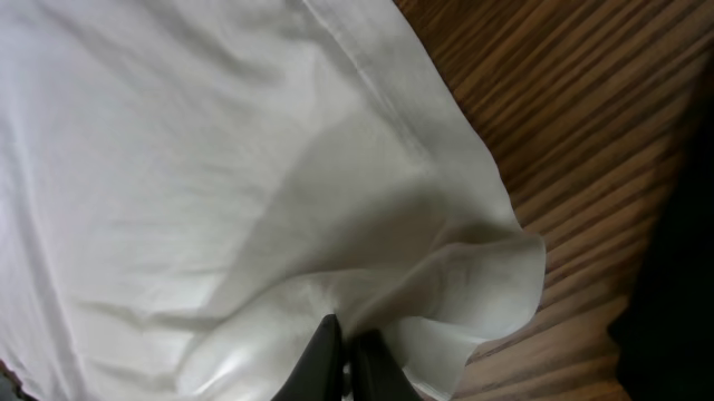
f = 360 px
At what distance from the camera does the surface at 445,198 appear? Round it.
0.15 metres.
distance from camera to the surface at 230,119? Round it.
0.18 metres.
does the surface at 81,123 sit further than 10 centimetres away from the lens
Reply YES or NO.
YES.
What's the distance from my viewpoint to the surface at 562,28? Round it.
0.12 metres.
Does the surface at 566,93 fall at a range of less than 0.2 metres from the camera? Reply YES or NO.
YES.
